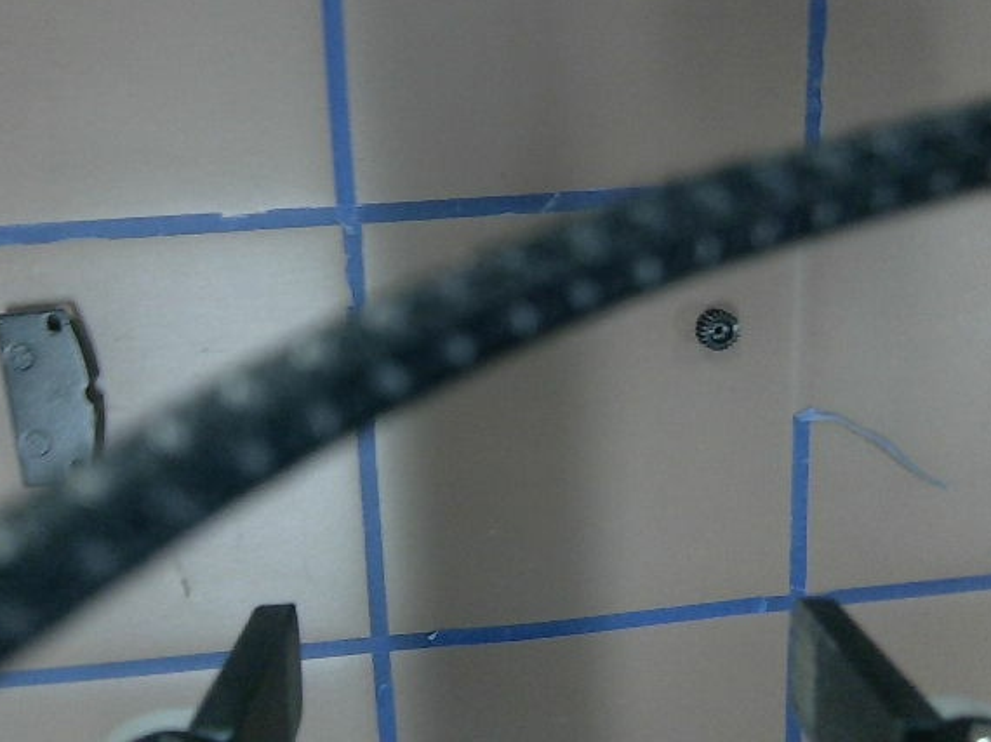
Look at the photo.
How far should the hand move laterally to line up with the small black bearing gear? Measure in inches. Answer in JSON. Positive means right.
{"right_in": 4.5}

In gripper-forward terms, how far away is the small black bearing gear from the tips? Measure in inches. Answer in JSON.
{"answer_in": 10.8}

